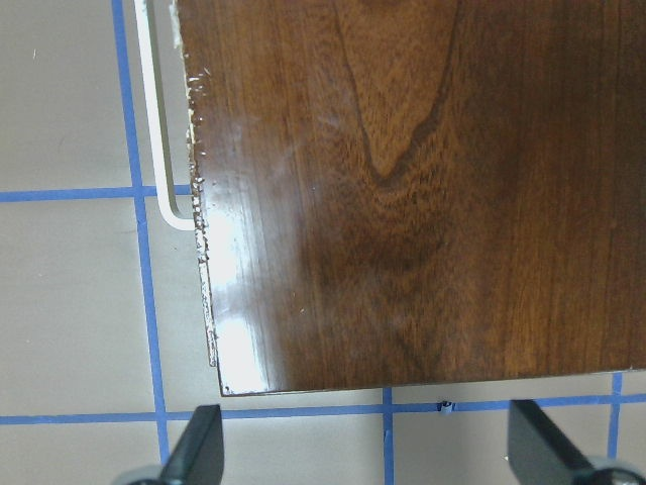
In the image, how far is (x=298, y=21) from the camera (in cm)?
23.5

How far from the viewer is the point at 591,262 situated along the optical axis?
254 mm

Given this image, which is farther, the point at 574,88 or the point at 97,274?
the point at 97,274

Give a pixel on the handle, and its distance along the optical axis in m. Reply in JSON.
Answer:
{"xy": [156, 121], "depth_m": 0.296}

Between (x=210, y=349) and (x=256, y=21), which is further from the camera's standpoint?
(x=210, y=349)

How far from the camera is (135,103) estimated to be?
0.448 metres

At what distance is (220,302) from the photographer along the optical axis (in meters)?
0.259

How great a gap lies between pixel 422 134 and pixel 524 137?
0.053 m

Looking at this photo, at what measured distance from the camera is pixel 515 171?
24.6 centimetres

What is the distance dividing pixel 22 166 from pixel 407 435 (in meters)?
0.479

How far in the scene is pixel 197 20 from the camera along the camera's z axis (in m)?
0.235

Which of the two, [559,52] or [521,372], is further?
[521,372]

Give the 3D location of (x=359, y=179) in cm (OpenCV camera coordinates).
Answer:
(1.8, -3.4, 24.8)

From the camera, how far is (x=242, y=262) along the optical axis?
255mm

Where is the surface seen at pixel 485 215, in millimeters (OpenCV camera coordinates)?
(85, -15, 250)

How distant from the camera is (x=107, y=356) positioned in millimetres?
489

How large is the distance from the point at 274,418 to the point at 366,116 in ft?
1.204

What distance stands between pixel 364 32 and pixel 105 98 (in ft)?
1.032
